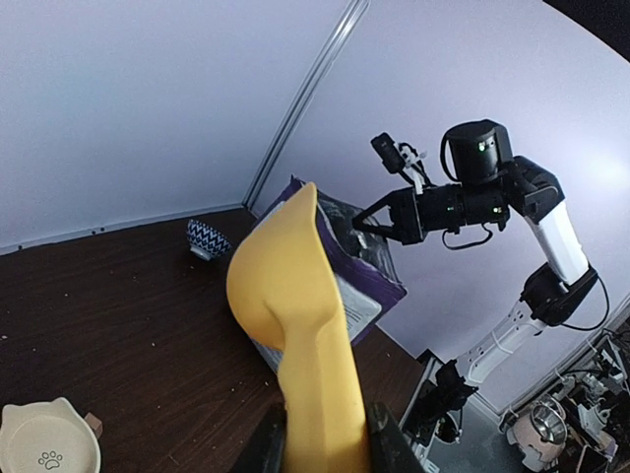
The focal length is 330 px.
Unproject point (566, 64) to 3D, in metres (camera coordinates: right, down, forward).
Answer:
(0.565, -0.423, 0.548)

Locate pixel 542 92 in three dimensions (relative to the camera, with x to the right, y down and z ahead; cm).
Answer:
(50.7, -35.7, 59.6)

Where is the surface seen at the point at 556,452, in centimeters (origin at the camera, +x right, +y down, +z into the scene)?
(60.0, 53.0, 59.4)

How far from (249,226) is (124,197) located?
375 mm

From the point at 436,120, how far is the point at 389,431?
31.40 inches

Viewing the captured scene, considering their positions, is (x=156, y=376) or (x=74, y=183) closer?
(x=156, y=376)

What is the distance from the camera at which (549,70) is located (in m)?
0.574

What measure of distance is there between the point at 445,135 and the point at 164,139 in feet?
1.857

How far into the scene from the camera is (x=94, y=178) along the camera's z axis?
0.541 m

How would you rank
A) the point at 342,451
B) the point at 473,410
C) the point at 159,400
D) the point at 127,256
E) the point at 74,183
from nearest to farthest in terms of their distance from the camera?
1. the point at 342,451
2. the point at 159,400
3. the point at 74,183
4. the point at 127,256
5. the point at 473,410

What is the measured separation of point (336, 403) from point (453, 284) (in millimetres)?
790

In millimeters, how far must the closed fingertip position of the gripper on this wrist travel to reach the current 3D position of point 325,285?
45

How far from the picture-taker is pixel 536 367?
714 mm

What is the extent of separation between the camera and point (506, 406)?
765 millimetres

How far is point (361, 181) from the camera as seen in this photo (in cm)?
86.9

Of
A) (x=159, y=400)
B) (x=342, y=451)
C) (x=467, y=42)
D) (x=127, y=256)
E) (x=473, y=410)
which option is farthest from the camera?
(x=473, y=410)

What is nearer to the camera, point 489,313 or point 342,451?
point 342,451

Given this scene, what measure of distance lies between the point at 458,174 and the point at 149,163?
2.005 feet

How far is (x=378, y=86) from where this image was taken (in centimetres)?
79.2

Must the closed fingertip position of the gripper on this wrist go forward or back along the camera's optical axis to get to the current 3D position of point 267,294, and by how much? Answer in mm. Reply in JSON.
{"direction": "forward", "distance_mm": 25}

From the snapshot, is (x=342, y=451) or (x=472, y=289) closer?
(x=342, y=451)

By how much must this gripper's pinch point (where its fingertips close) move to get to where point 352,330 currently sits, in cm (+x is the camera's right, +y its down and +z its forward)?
(3.9, 6.1, 34.7)

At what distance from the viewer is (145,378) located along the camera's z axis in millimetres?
427

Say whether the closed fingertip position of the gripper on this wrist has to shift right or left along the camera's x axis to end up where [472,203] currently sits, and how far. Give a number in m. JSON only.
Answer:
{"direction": "right", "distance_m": 0.177}

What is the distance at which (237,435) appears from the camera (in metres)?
0.436

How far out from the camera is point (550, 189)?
0.336 m

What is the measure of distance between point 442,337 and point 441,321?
0.151 ft
